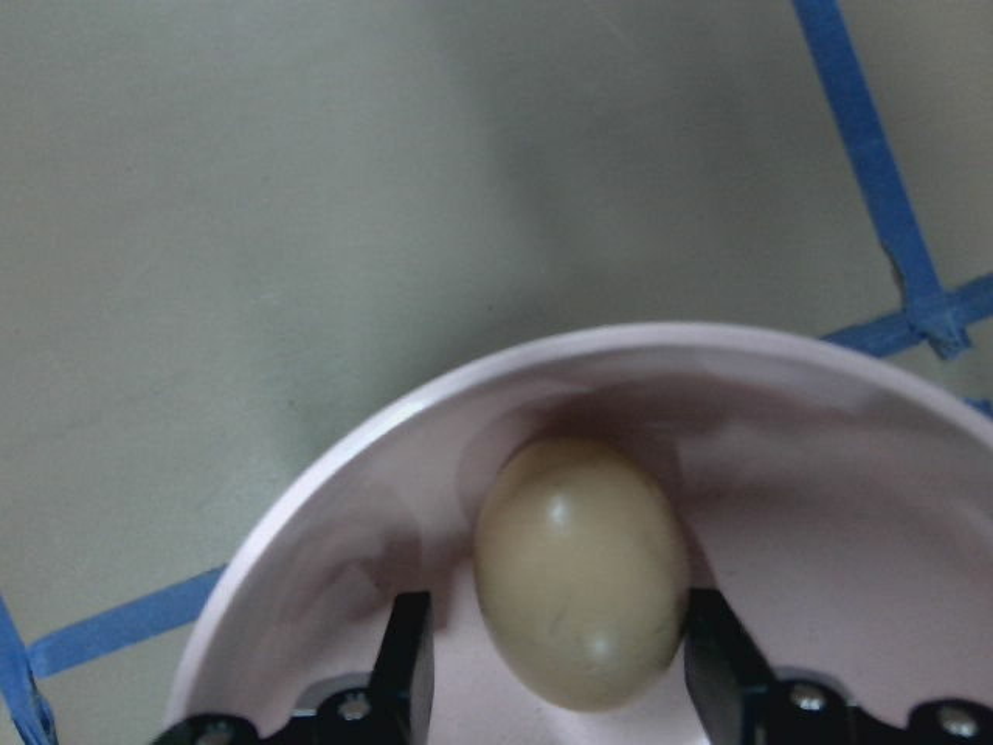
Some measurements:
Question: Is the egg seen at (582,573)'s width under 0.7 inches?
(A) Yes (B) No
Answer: B

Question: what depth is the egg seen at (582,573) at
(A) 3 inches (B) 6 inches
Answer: B

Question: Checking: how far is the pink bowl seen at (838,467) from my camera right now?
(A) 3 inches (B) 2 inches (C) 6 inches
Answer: C

